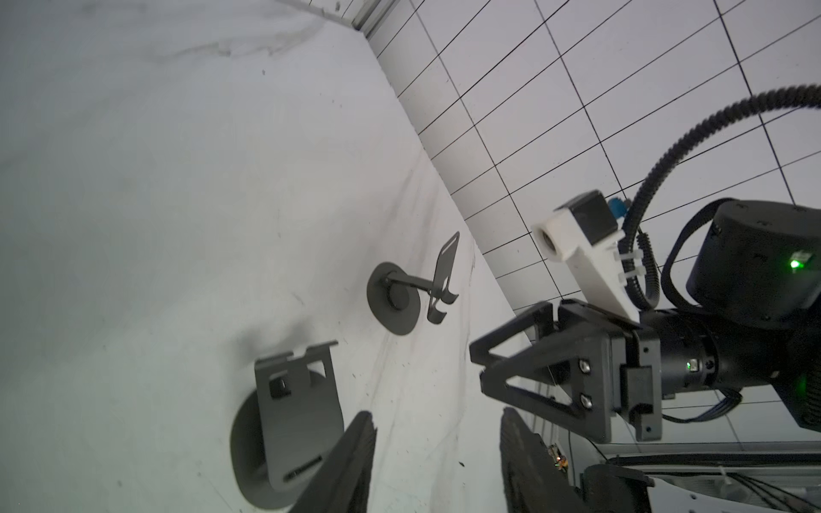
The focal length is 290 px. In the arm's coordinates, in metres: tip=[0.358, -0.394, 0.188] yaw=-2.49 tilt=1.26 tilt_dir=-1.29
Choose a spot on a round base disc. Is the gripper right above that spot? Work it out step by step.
Round base disc: pixel (397, 319)
Spot straight below the gripper: (232, 450)
Error right in the picture ≈ 0.136 m
Error up in the picture ≈ 0.130 m
Picture right, in the arm's axes = (cos(yaw), sin(yaw)) = (cos(-2.49), sin(-2.49)) = (-0.795, -0.606)
Picture up, in the arm's axes = (-sin(yaw), cos(yaw)) = (0.606, -0.795)
Move = error right × picture right + error up × picture up = 0.136 × (-0.795, -0.606) + 0.130 × (0.606, -0.795) = (-0.029, -0.186) m
Target = tip + move = (0.358, -0.394) + (-0.029, -0.186) = (0.329, -0.580) m
Distance to move = √((-0.029)² + (-0.186)²) = 0.188 m
Lined up (within 0.02 m)? 0.188 ≥ 0.02, so no
